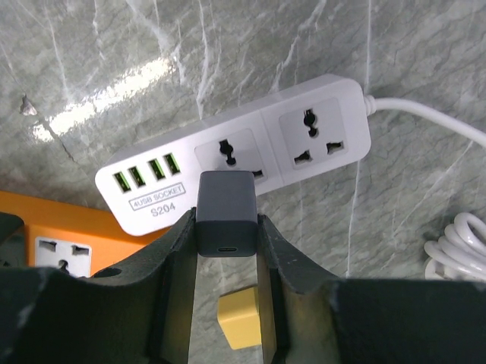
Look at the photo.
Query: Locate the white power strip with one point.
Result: (251,152)
